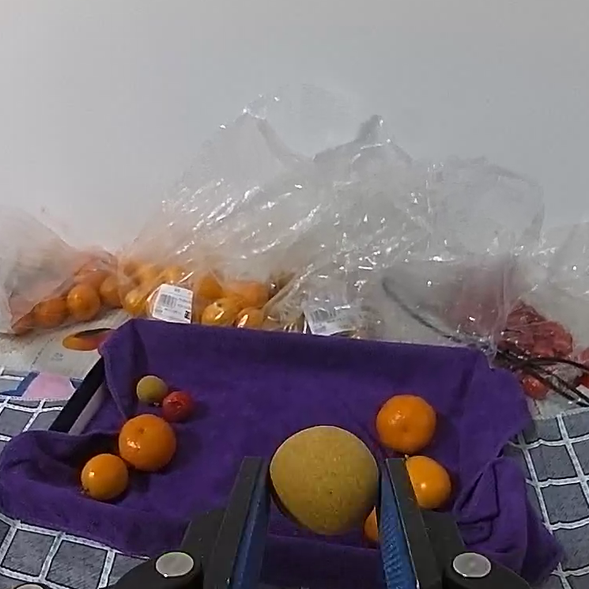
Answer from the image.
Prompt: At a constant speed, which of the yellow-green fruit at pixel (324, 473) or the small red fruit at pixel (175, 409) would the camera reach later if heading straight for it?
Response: the small red fruit

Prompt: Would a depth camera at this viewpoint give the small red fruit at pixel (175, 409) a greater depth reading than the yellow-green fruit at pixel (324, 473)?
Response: yes

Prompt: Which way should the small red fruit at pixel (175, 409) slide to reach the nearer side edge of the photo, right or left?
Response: left

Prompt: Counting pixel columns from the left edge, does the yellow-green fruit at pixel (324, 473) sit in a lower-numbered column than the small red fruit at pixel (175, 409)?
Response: no

